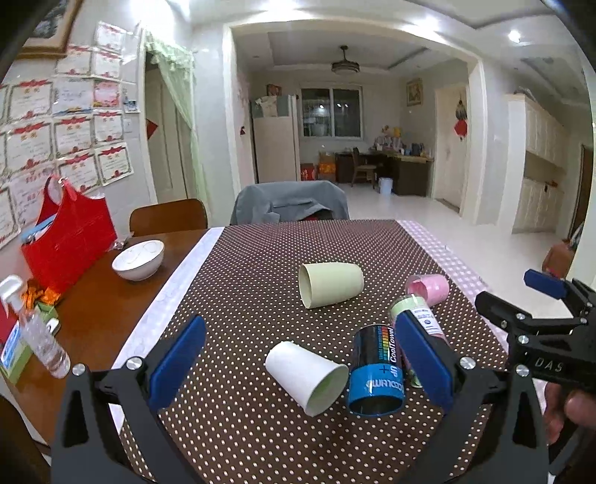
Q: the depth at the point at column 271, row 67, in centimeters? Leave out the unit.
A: 350
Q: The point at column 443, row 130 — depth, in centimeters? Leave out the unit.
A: 303
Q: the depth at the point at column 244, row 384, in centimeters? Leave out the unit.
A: 26
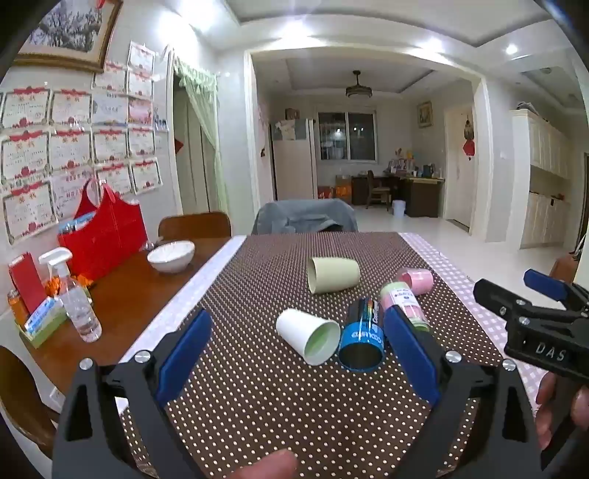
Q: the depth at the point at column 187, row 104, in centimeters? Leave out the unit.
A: 196
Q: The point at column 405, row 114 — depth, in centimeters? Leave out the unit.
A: 424
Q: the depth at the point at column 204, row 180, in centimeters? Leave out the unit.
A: 231
